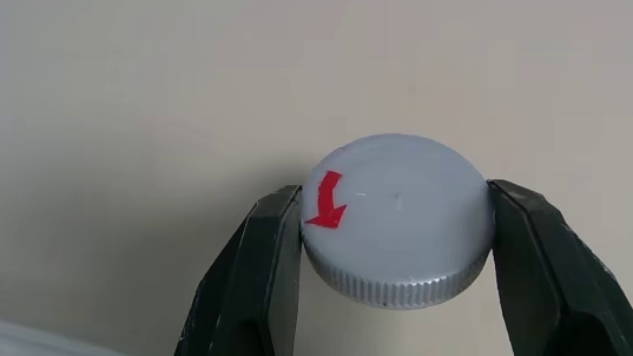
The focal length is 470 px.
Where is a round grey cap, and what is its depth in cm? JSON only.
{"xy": [397, 213], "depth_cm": 11.3}
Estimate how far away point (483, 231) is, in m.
0.11
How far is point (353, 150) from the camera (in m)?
0.12
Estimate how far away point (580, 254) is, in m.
0.09
